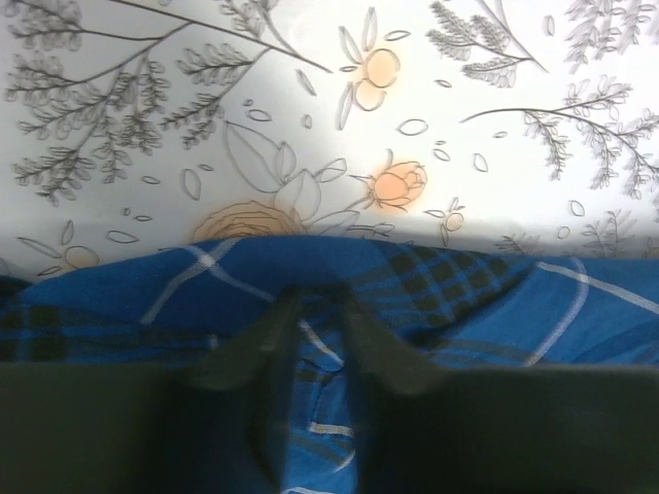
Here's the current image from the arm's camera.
(1) Which is farther away in this picture, pixel [62, 83] or pixel [510, 87]?
Solution: pixel [510, 87]
(2) Which is farther away in this picture, pixel [527, 115] or pixel [588, 344]?
Solution: pixel [588, 344]
(3) Which is farther away in this picture, pixel [649, 318] or pixel [239, 156]?
Solution: pixel [649, 318]
(4) Measure pixel [120, 300] to pixel [527, 115], straight line.
Solution: 14.6 centimeters
(5) depth from camera for pixel [120, 300]
Solution: 12.6 centimeters
